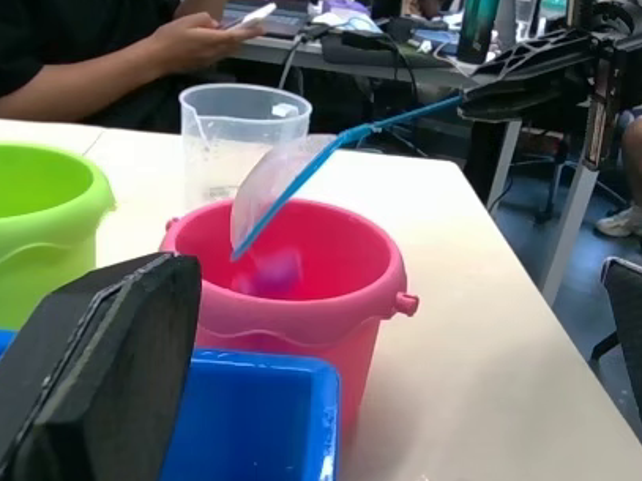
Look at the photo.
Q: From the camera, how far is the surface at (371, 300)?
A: 27.7cm
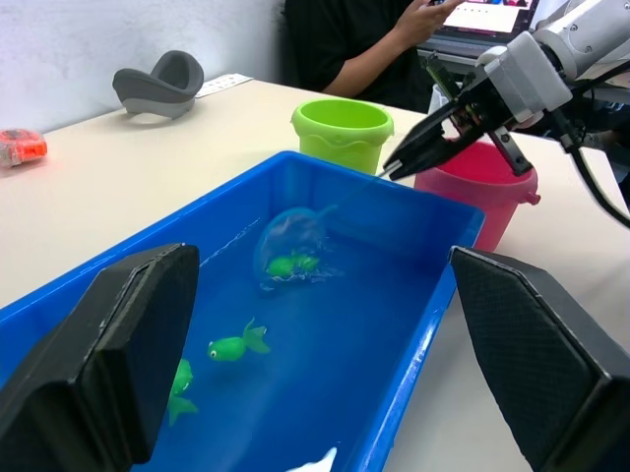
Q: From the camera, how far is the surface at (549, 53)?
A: 26.1cm
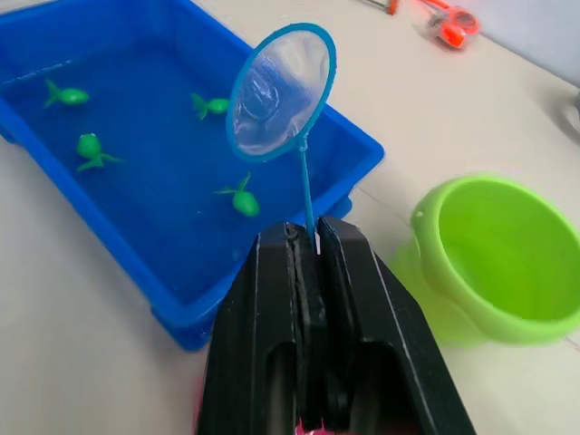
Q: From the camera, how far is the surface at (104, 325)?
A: 24.8cm
